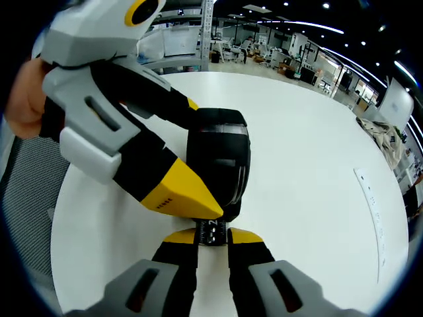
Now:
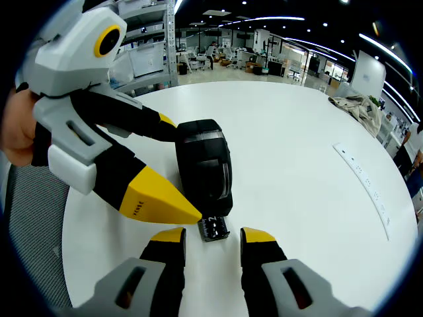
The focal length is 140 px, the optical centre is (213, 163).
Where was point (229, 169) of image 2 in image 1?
[245, 172]
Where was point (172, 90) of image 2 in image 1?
[200, 74]
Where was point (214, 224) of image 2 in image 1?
[213, 229]
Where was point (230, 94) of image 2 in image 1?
[259, 90]
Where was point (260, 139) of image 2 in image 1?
[283, 144]
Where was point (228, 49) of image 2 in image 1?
[263, 46]
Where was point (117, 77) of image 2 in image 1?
[146, 53]
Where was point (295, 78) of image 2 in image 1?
[325, 89]
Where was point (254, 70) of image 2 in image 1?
[286, 73]
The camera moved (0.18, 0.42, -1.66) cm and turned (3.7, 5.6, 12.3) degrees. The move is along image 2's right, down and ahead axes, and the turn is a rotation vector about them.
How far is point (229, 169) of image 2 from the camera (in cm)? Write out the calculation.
Match in image 1: (245, 172)
Lens distortion: small
With the camera's turn undone = (245, 172) rotated by (-3.7, -5.6, -12.3) degrees = (233, 175)
Parallax in y = 175 - 169 = 6 px, too small to triangulate
Depth ≈ 11.1 cm
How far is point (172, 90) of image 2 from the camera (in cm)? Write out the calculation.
Match in image 1: (200, 74)
Lens distortion: too large to triangulate
Depth ≈ 42.4 cm
